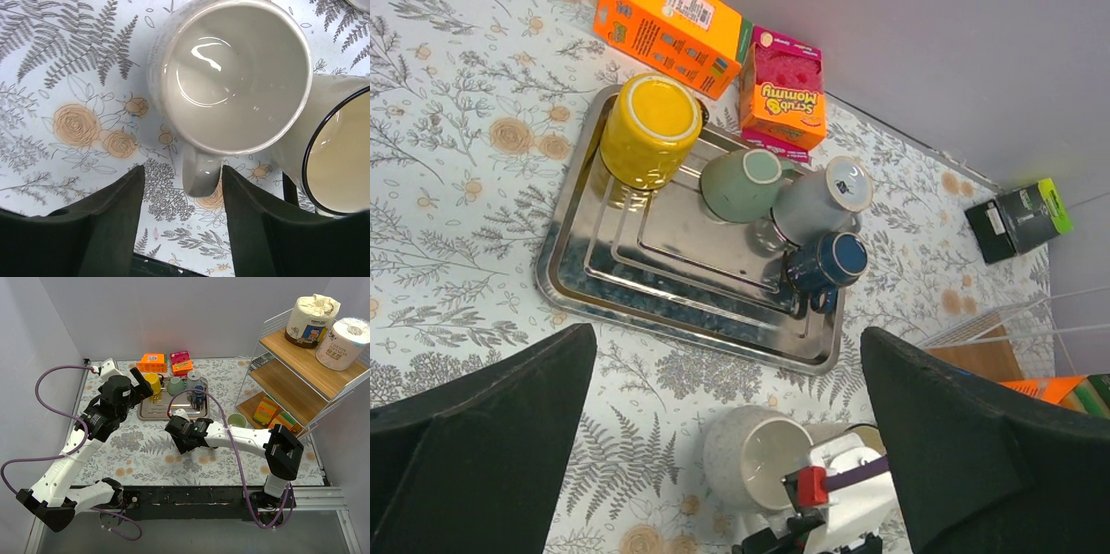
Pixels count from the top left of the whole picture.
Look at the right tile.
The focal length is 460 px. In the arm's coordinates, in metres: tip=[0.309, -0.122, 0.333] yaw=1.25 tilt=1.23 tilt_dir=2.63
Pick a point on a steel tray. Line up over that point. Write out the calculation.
Steel tray: pixel (578, 277)
Spot straight below the gripper: (569, 390)
Error right in the image ≈ -0.004 m
Error up in the image ≈ 0.107 m
Image right, in the arm's axes = (cos(yaw), sin(yaw)) = (cos(1.25), sin(1.25)) = (0.315, 0.949)
Image up, in the arm's axes = (-sin(yaw), cos(yaw)) = (-0.949, 0.315)
Move = error right × image right + error up × image up = -0.004 × (0.315, 0.949) + 0.107 × (-0.949, 0.315) = (-0.103, 0.030) m
Goal = tip + move = (0.309, -0.122) + (-0.103, 0.030) = (0.206, -0.092) m
Length of the move = √((-0.103)² + 0.030²) = 0.107 m
Already lined up (within 0.02 m)? 0.107 ≥ 0.02, so no
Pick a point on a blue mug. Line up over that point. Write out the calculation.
Blue mug: pixel (827, 260)
Spot straight below the gripper: (569, 390)
Error right in the image ≈ 0.236 m
Error up in the image ≈ 0.142 m
Image right, in the arm's axes = (cos(yaw), sin(yaw)) = (cos(1.25), sin(1.25)) = (0.315, 0.949)
Image up, in the arm's axes = (-sin(yaw), cos(yaw)) = (-0.949, 0.315)
Move = error right × image right + error up × image up = 0.236 × (0.315, 0.949) + 0.142 × (-0.949, 0.315) = (-0.060, 0.269) m
Goal = tip + move = (0.309, -0.122) + (-0.060, 0.269) = (0.249, 0.147) m
Length of the move = √((-0.060)² + 0.269²) = 0.276 m
Already lined up (within 0.02 m)? 0.276 ≥ 0.02, so no
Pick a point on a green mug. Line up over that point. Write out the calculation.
Green mug: pixel (740, 184)
Spot straight below the gripper: (569, 390)
Error right in the image ≈ 0.142 m
Error up in the image ≈ 0.219 m
Image right, in the arm's axes = (cos(yaw), sin(yaw)) = (cos(1.25), sin(1.25)) = (0.315, 0.949)
Image up, in the arm's axes = (-sin(yaw), cos(yaw)) = (-0.949, 0.315)
Move = error right × image right + error up × image up = 0.142 × (0.315, 0.949) + 0.219 × (-0.949, 0.315) = (-0.163, 0.204) m
Goal = tip + move = (0.309, -0.122) + (-0.163, 0.204) = (0.146, 0.082) m
Length of the move = √((-0.163)² + 0.204²) = 0.261 m
Already lined up (within 0.02 m)? 0.261 ≥ 0.02, so no
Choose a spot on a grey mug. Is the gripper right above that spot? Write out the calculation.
Grey mug: pixel (827, 197)
Spot straight below the gripper: (569, 390)
Error right in the image ≈ 0.230 m
Error up in the image ≈ 0.210 m
Image right, in the arm's axes = (cos(yaw), sin(yaw)) = (cos(1.25), sin(1.25)) = (0.315, 0.949)
Image up, in the arm's axes = (-sin(yaw), cos(yaw)) = (-0.949, 0.315)
Move = error right × image right + error up × image up = 0.230 × (0.315, 0.949) + 0.210 × (-0.949, 0.315) = (-0.127, 0.284) m
Goal = tip + move = (0.309, -0.122) + (-0.127, 0.284) = (0.182, 0.162) m
Length of the move = √((-0.127)² + 0.284²) = 0.311 m
Lined up (within 0.02 m)? 0.311 ≥ 0.02, so no
